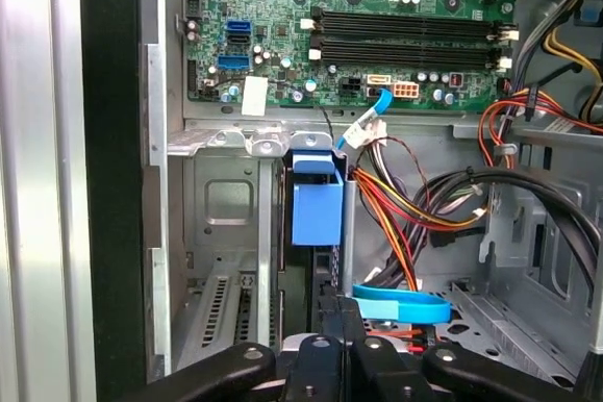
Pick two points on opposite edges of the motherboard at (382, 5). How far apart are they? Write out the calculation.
Physical size ≈ 24.2 cm
Edges: (186, 2), (514, 8)
Size in the image = √((514 - 186)² + (8 - 2)²) = 328 px
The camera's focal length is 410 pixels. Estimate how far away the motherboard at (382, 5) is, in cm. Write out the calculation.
Distance = focal length · physical size / size in the image = 410 · 24.2 / 328 = 30.2 cm
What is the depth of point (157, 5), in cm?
14.6
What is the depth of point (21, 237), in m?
0.143
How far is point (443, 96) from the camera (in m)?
0.310
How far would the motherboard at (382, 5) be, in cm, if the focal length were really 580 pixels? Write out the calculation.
Distance = focal length · physical size / size in the image = 580 · 24.2 / 328 = 42.8 cm
